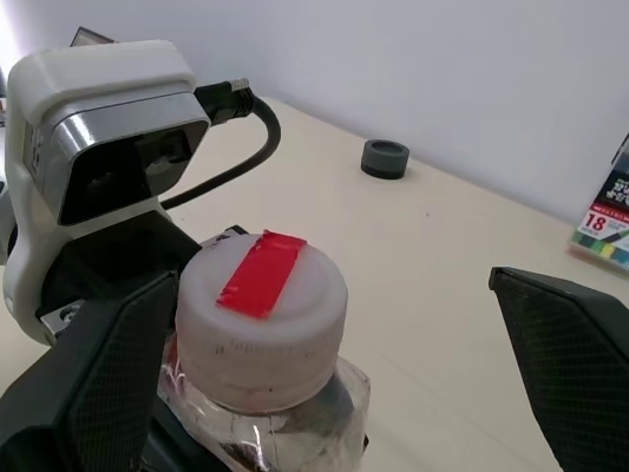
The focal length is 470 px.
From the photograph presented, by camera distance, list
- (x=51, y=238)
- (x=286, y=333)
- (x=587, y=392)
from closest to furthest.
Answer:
(x=587, y=392) < (x=286, y=333) < (x=51, y=238)

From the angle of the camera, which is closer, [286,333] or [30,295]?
[286,333]

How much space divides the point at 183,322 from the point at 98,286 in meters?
0.050

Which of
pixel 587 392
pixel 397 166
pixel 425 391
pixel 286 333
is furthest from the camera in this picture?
pixel 397 166

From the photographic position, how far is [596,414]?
0.238 feet

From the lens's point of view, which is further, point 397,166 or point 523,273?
point 397,166

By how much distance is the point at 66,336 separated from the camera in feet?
0.228

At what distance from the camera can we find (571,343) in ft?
0.258

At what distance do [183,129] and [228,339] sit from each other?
2.35 inches

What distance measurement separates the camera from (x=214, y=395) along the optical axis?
0.339 ft

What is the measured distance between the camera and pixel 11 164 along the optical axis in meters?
0.118

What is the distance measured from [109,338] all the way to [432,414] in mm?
296

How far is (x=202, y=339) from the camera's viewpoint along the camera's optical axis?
0.098m

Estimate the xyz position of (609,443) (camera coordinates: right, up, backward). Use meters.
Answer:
(0.043, -0.030, -0.070)

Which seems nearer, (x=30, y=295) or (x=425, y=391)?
(x=30, y=295)

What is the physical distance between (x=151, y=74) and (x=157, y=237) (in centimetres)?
6.0

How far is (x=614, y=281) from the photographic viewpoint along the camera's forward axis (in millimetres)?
528

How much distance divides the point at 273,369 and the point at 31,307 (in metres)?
0.102

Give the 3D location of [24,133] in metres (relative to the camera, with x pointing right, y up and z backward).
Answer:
(-0.070, 0.025, -0.109)

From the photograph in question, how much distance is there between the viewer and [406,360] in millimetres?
361

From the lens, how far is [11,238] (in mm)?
176

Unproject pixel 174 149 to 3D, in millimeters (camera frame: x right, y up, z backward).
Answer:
(-39, 24, -129)

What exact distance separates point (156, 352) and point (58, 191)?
58 mm
